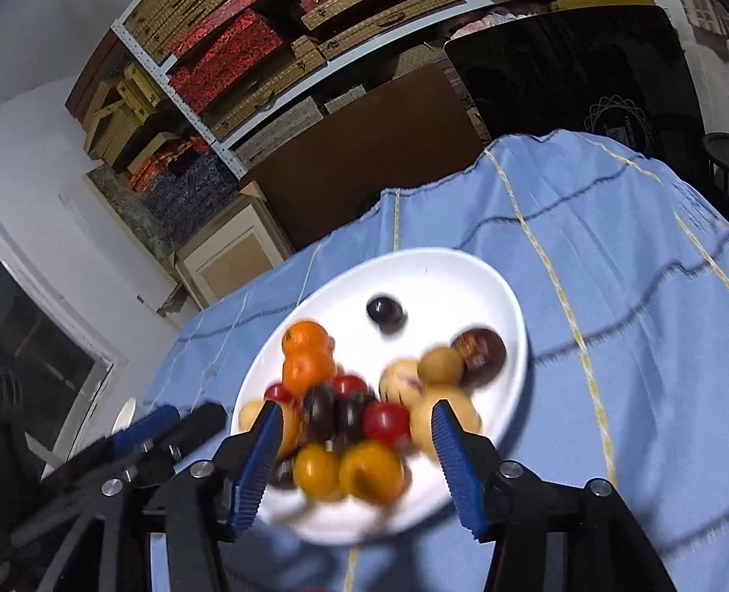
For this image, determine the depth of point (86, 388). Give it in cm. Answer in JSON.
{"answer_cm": 97.4}

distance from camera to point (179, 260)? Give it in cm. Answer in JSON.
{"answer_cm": 141.7}

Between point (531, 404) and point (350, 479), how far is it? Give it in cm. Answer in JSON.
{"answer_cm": 11.8}

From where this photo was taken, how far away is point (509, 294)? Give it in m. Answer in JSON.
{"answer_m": 0.199}

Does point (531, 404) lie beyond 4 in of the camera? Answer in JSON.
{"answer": true}

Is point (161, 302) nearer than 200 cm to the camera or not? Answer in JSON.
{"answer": true}

